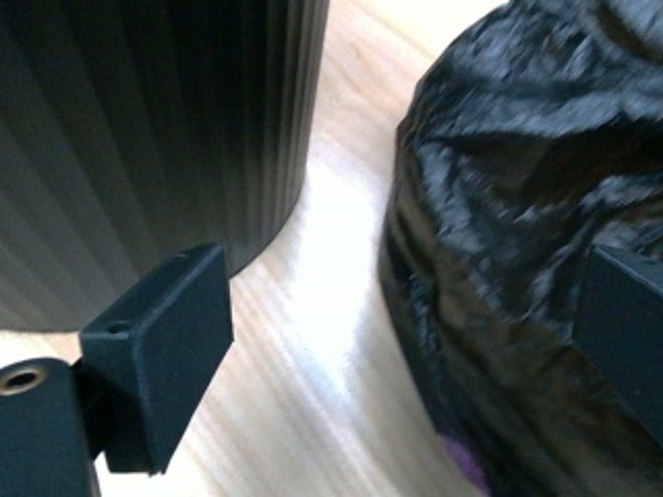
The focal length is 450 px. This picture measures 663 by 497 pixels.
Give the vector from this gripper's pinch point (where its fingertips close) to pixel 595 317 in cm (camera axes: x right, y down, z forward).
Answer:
(3.4, 0.7, -3.0)

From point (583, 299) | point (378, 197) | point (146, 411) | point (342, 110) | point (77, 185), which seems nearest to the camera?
point (146, 411)

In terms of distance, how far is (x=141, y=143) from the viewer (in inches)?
4.87

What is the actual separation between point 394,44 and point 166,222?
0.796 ft

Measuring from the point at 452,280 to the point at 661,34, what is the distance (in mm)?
124

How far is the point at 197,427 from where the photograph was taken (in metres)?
0.17

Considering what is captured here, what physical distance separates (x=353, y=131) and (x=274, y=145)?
10.6 cm

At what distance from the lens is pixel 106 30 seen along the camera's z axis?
9.8cm

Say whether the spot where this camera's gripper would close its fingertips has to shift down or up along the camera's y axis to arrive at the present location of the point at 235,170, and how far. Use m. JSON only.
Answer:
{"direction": "up", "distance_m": 0.033}

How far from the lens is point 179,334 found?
0.237 feet

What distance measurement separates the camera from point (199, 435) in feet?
0.54

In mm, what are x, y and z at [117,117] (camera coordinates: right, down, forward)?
(-53, -33, 114)

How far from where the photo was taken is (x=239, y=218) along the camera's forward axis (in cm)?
17.4

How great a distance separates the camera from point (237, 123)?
142 mm

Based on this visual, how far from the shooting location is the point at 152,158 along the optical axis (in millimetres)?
129

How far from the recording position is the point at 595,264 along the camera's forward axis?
8.1 centimetres

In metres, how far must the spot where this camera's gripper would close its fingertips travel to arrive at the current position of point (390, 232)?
0.08

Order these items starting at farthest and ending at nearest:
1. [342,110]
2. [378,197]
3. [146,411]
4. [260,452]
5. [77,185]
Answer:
[342,110] > [378,197] > [260,452] > [77,185] > [146,411]

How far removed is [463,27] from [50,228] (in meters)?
0.33

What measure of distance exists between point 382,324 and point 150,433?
13.8cm

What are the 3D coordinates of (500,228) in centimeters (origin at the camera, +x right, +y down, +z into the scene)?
(5.3, -0.6, 13.9)

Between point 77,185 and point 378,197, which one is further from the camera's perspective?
point 378,197

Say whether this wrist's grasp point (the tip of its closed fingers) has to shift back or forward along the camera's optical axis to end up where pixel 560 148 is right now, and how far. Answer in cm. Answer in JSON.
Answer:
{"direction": "forward", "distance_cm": 2.3}

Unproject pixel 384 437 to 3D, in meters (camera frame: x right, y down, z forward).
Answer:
(0.020, 0.072, 0.169)

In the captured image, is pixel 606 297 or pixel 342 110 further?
pixel 342 110

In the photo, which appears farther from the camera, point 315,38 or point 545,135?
point 315,38
